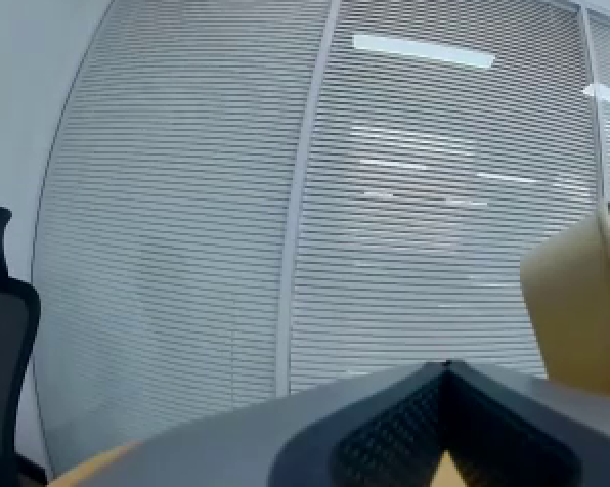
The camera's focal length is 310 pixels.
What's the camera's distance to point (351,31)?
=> The depth of point (351,31) is 905 mm.
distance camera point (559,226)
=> The estimated depth of point (559,226) from the camera is 734 mm.
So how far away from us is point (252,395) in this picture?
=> Point (252,395) lies at roughly 913 mm from the camera.
